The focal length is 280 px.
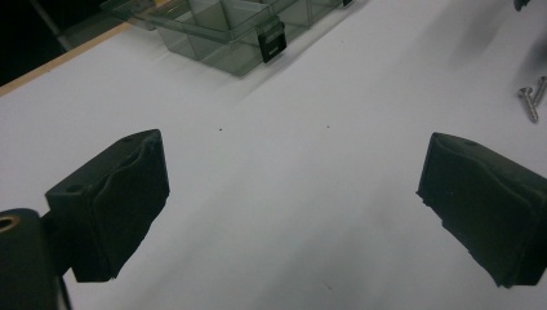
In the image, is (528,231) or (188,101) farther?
(188,101)

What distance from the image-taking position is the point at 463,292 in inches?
4.27

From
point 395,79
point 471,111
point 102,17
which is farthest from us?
point 102,17

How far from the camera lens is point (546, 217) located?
5.7 cm

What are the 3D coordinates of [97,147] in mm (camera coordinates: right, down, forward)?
(-138, -6, 219)

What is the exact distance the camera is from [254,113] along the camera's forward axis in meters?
0.208

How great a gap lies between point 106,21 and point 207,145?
1.717 m

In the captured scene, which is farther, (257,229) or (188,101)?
(188,101)

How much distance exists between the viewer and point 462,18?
24.0 cm

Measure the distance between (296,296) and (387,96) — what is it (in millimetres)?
143

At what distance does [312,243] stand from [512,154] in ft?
0.375

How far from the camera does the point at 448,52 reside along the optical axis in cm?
21.2

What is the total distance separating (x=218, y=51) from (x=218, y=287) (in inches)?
7.15

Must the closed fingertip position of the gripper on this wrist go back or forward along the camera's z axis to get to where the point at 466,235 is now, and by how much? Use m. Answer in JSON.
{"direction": "back", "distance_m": 0.033}

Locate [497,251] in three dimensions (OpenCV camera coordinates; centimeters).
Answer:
(5.3, 2.3, 6.6)

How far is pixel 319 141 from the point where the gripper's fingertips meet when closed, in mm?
73

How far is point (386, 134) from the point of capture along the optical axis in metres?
0.170

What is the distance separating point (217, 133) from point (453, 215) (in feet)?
0.511

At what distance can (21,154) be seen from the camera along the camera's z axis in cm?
23.2

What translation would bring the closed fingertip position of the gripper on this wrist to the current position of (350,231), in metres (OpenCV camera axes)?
(0.032, 0.041, 0.026)

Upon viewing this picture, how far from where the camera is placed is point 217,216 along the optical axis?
0.507 ft

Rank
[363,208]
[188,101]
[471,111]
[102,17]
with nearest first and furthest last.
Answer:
1. [363,208]
2. [471,111]
3. [188,101]
4. [102,17]

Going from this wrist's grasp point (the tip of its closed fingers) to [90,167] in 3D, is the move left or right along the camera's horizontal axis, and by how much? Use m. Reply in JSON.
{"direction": "left", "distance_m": 0.051}

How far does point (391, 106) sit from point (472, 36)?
0.346 feet

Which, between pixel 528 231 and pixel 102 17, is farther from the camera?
pixel 102 17

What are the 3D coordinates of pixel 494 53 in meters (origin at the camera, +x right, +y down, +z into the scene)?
(0.160, -0.073, 0.201)

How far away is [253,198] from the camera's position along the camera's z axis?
0.519ft
